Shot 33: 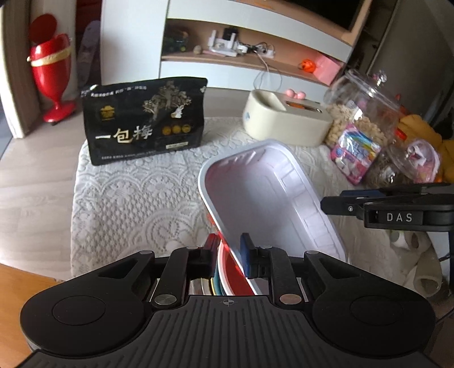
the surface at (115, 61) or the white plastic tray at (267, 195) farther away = The surface at (115, 61)
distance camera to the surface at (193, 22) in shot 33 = 130.5 cm
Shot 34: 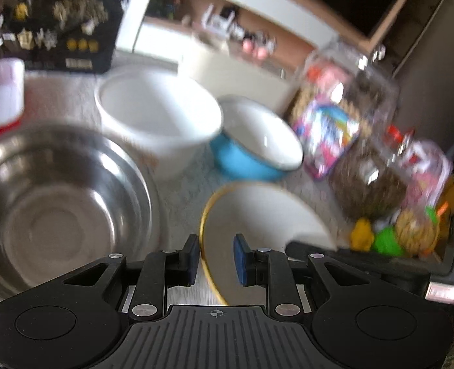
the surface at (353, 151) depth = 40.1 cm
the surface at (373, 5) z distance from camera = 129.0 cm
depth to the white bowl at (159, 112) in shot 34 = 30.0 cm
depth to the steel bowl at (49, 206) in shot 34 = 17.9 cm
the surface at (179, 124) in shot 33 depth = 39.6 cm
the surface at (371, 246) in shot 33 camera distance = 38.2 cm
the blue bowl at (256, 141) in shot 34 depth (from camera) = 37.2 cm
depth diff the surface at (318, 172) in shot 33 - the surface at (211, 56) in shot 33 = -97.5 cm
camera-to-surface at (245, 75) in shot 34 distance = 41.4 cm
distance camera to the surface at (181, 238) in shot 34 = 24.0 cm
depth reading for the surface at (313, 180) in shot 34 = 43.6 cm
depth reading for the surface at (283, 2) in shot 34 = 126.2 cm
